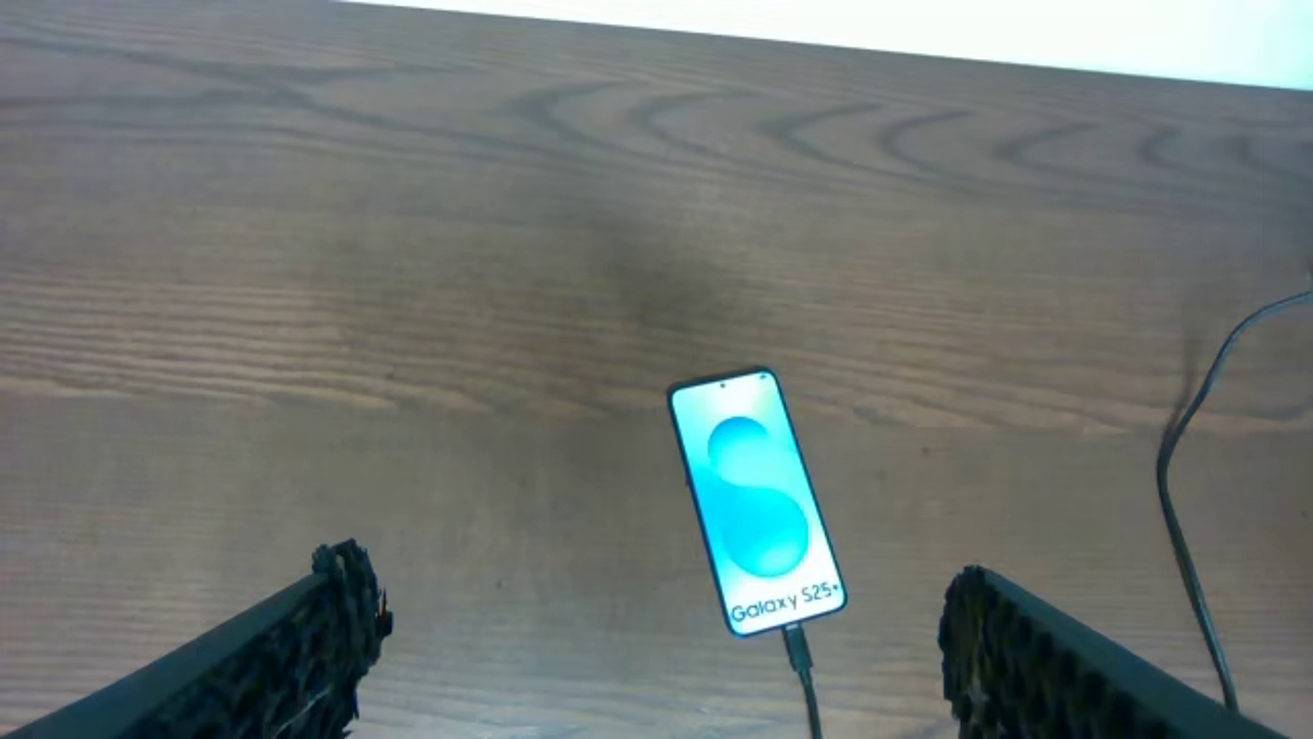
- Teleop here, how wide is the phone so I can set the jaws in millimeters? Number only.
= 74
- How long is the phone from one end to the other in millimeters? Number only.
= 159
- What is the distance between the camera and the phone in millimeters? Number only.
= 426
